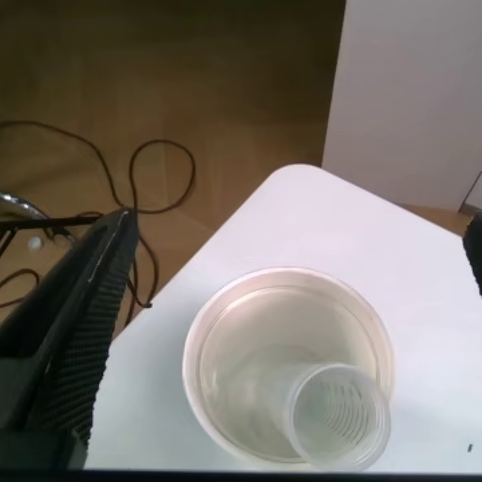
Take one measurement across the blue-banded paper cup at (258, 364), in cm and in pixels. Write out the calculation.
Actual span ≈ 7.7 cm
Endpoints: (183, 358), (394, 376)
Apparent span = √((394 - 183)² + (376 - 358)²) = 212 px
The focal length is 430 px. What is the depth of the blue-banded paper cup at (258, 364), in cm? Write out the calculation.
Depth = focal length · actual span / apparent span = 430 · 7.7 / 212 = 15.6 cm
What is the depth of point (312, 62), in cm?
174.1
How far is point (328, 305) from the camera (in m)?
0.17
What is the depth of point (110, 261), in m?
0.10
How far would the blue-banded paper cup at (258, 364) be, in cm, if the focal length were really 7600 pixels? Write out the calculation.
Depth = focal length · actual span / apparent span = 7600 · 7.7 / 212 = 276.0 cm
